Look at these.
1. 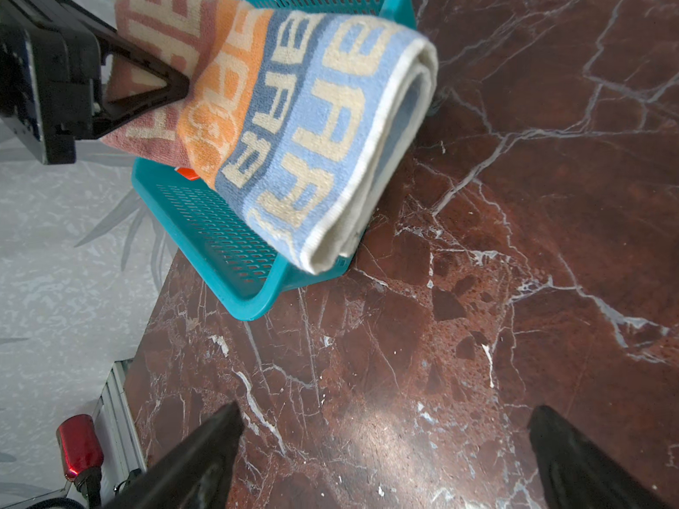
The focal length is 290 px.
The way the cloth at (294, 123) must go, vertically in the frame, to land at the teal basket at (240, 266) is down.
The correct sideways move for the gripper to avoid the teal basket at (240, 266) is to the right.
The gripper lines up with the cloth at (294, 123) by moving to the left.
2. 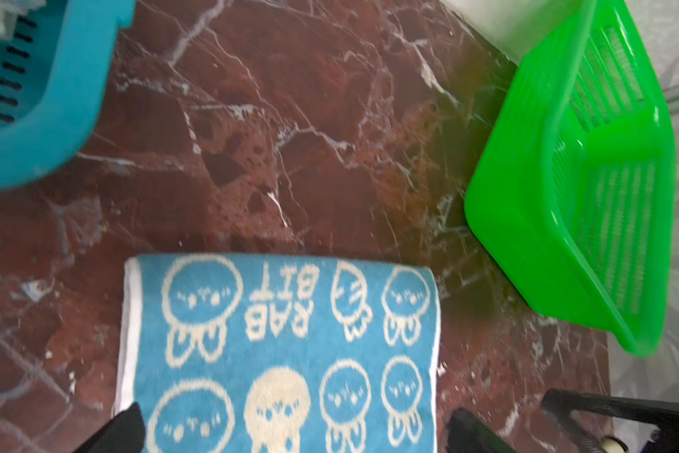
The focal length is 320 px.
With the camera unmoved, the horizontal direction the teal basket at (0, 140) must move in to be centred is right.
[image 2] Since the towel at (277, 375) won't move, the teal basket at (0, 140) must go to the right in the image to meet it.
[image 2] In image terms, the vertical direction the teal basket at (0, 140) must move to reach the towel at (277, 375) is down.
